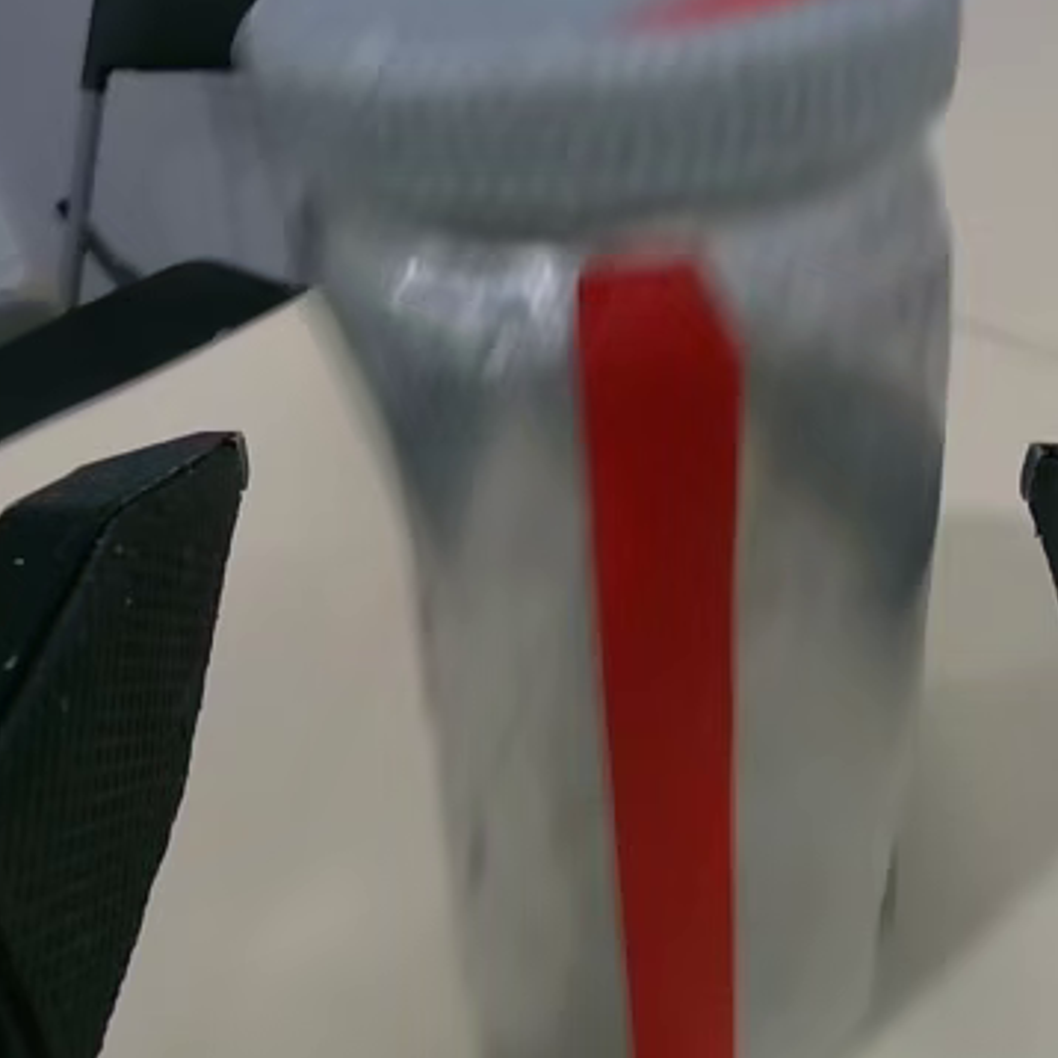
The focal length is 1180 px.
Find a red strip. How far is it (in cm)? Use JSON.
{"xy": [657, 344], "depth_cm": 7.7}
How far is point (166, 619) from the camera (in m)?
0.082
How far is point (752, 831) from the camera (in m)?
0.104
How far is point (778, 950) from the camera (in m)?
0.112
